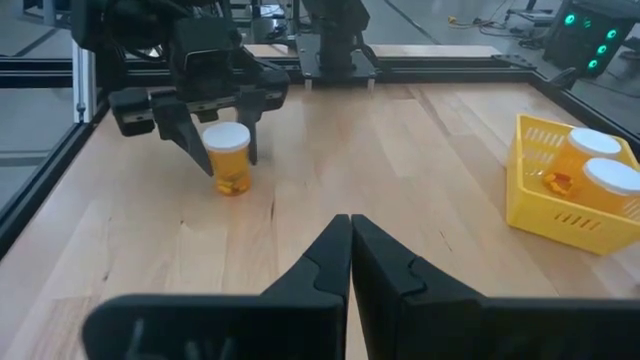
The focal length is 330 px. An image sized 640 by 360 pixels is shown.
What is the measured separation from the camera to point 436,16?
158.51 inches

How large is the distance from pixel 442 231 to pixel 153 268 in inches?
10.63

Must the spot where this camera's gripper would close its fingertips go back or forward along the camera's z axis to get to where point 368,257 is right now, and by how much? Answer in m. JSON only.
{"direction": "back", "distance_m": 0.032}

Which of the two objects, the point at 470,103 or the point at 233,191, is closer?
the point at 233,191

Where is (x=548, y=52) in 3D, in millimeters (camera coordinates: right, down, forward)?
(2319, -1267, 3178)

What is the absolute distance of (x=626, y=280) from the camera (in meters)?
0.285

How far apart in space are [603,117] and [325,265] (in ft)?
1.982

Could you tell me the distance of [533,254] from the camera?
0.991 feet

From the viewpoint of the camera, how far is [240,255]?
28.5cm

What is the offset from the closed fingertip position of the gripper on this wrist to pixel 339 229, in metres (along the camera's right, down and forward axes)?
(-0.005, -0.004, -0.019)

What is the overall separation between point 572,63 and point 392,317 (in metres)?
3.934

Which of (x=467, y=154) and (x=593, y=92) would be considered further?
(x=593, y=92)

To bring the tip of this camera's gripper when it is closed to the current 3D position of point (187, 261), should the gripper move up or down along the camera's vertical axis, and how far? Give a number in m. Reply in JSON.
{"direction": "down", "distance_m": 0.054}

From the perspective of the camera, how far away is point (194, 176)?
1.180 ft

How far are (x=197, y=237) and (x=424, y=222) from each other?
22.3 centimetres

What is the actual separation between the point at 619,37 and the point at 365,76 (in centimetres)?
349.6

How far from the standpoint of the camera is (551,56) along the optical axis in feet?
10.367

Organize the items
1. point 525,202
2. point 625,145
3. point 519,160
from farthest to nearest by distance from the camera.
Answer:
point 625,145 > point 519,160 > point 525,202

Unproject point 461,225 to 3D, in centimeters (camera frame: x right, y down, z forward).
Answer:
(14.6, 4.8, 32.5)

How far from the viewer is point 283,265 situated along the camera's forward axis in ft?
0.918

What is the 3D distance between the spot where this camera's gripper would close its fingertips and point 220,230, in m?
0.224

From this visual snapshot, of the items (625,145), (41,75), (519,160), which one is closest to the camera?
(519,160)

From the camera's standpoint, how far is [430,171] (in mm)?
387

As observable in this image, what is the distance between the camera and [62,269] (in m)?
0.265

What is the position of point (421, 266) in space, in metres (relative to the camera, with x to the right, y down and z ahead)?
(0.022, 0.019, 0.068)

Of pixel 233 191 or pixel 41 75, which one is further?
pixel 41 75

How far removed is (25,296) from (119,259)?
2.62 inches
